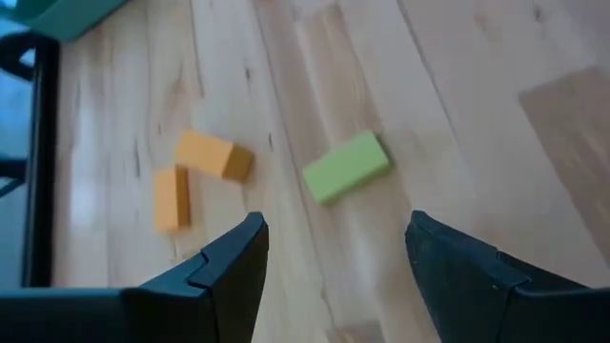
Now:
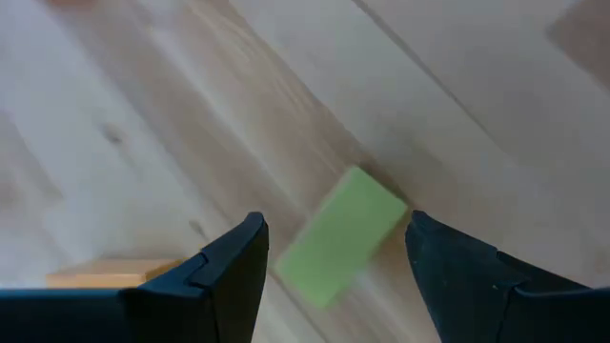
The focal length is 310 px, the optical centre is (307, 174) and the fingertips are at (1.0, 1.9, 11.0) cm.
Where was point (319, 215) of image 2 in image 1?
[337, 151]
